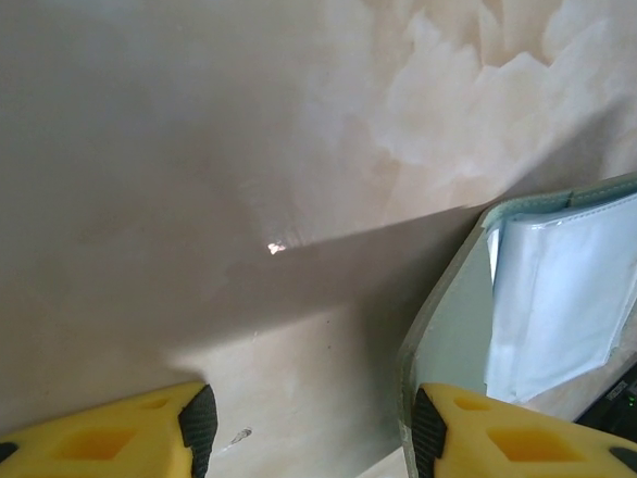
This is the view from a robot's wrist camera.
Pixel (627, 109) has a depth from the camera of eighteen centimetres.
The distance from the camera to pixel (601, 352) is nineteen centimetres.
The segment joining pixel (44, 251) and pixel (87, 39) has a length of three centimetres.
